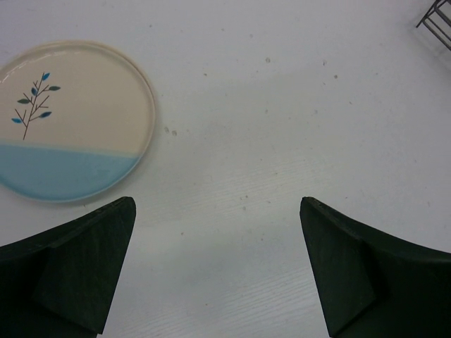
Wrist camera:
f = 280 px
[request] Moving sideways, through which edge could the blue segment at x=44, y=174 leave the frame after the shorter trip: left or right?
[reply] Left
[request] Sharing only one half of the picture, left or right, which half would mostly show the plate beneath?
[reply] Left
